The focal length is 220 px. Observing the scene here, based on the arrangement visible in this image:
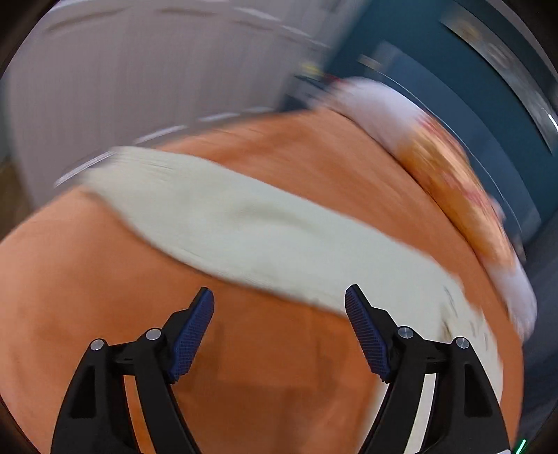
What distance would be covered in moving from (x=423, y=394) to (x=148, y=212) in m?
0.380

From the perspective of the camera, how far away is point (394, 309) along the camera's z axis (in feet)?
0.746

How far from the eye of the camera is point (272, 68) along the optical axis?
1.054m

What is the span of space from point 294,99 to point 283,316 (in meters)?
1.671

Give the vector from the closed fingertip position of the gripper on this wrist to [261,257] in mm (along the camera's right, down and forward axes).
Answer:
(-17, -15, 72)

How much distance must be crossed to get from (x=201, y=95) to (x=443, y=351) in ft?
3.836

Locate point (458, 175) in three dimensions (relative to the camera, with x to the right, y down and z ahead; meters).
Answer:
(0.670, -0.228, 0.585)

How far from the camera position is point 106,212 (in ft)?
0.526

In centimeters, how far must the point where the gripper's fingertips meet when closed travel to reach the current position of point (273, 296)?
6.5

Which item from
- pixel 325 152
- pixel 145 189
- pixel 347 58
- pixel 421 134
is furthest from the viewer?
pixel 347 58

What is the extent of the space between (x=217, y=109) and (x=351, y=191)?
3.308ft

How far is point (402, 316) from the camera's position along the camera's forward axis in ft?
0.741

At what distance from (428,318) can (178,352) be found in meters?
0.328

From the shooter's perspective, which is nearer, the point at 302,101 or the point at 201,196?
the point at 201,196

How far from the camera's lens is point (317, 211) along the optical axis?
27.1cm

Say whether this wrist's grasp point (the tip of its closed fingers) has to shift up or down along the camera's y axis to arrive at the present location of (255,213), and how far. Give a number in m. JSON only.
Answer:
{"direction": "up", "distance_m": 0.058}

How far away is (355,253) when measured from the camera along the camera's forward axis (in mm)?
256

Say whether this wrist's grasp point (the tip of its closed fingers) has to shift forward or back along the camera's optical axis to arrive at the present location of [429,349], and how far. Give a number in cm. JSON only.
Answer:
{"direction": "back", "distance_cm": 7.0}

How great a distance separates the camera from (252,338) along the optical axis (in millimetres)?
161

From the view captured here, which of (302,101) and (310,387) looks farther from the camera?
(302,101)

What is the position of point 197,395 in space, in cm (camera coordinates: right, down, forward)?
(-5.9, 11.3, 11.4)

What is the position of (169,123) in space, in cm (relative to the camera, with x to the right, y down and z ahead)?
(-52.4, -52.9, 82.4)

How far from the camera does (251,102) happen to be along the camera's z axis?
3.916 feet

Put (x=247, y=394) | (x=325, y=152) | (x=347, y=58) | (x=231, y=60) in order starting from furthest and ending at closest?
(x=347, y=58)
(x=231, y=60)
(x=325, y=152)
(x=247, y=394)

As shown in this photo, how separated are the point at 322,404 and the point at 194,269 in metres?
0.164

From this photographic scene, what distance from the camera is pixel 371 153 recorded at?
60.6cm

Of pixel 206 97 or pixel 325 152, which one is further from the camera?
pixel 206 97
